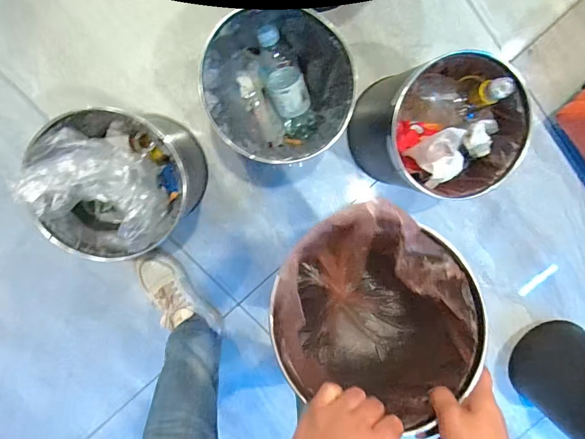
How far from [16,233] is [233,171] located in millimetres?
463

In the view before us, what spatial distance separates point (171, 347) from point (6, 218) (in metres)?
0.434

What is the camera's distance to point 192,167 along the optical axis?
0.811m

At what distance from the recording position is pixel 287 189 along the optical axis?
2.807 feet

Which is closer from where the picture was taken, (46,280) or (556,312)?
(46,280)

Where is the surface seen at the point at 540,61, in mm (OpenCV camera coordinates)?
(550, -352, 863)

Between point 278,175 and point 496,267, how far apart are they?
0.586 meters

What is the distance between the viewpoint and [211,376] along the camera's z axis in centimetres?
69.2

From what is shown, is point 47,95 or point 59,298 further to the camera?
point 59,298

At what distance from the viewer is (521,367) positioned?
1.008m

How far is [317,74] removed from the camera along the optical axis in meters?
0.660

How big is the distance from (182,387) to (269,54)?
0.581 metres

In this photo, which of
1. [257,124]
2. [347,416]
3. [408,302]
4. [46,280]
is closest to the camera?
[347,416]

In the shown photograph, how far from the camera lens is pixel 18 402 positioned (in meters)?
0.896

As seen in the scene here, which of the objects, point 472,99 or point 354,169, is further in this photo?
point 354,169

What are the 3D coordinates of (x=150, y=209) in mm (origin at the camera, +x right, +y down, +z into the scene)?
(-203, -14, 556)

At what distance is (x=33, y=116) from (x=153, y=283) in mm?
399

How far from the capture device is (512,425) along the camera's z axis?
100.7 cm

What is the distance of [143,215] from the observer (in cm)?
55.1

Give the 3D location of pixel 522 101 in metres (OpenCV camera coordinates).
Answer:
(0.353, -0.181, 0.598)

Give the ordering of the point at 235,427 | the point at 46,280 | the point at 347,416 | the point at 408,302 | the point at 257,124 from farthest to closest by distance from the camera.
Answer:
the point at 235,427 > the point at 46,280 > the point at 257,124 > the point at 408,302 > the point at 347,416

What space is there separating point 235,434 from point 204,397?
1.278ft

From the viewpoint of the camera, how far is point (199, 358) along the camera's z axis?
27.33 inches
